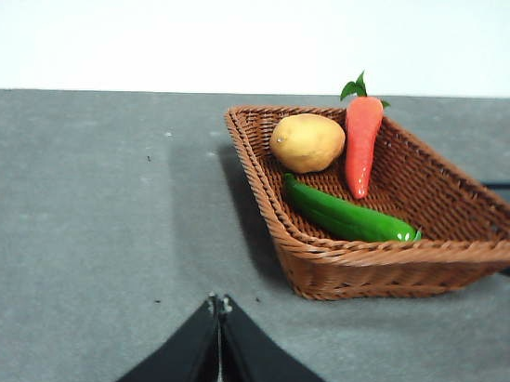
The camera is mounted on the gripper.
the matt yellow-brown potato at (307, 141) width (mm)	82
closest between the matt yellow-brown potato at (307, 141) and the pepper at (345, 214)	pepper
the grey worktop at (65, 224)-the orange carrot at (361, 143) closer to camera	grey worktop
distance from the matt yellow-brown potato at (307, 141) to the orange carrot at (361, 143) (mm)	62
